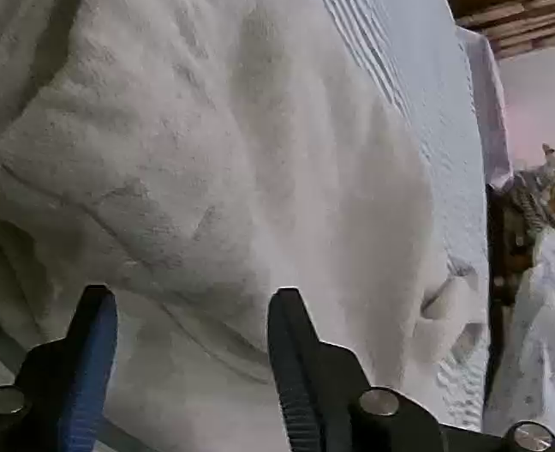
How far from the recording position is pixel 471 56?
288.6 centimetres

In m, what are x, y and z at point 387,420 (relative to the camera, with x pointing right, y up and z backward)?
(0.018, -0.030, -0.077)

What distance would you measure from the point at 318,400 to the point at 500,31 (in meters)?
3.986

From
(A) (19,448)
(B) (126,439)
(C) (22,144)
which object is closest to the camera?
(A) (19,448)

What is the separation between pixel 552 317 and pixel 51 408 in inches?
80.95

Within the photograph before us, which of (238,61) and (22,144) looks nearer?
(22,144)

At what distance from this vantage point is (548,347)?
1728 mm

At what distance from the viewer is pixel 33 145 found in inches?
3.58

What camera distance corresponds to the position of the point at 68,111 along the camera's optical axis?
0.093m

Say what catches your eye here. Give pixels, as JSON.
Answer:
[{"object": "beige fleece pants", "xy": [152, 63]}]

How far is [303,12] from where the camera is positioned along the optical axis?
21.9 cm

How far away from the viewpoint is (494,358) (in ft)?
6.154

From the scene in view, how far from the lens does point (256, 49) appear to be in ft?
0.623

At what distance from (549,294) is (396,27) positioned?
1.621m

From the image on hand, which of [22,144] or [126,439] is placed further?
[126,439]

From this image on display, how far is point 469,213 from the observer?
0.982 m

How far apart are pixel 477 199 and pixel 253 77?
1.047 m

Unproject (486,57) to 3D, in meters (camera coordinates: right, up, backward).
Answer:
(1.260, 0.934, -2.814)
